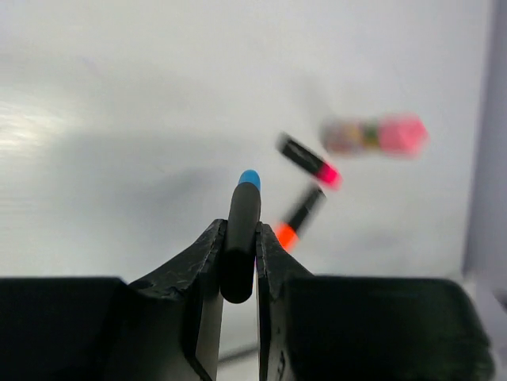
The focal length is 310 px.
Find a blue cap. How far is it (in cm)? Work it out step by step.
Position in the image: (249, 176)
Edge pixels: (241, 175), (260, 181)
Size in the image = √((260 − 241)² + (181 − 175)²) = 20 px
Physical size ≈ 1.2 cm
Distance = focal length × physical size ÷ size in the image = 310 × 1.2 ÷ 20 = 18.6 cm
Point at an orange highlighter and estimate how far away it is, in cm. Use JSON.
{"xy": [287, 232], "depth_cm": 41.1}
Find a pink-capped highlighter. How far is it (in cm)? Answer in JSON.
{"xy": [298, 154], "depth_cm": 40.1}
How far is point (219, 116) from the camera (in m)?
0.35
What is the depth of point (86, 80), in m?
0.28
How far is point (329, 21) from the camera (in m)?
0.42
